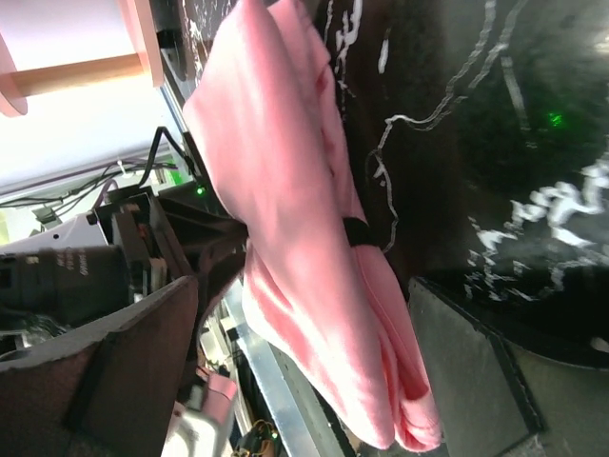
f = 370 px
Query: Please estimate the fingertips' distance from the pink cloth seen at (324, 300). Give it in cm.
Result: around 1.2cm
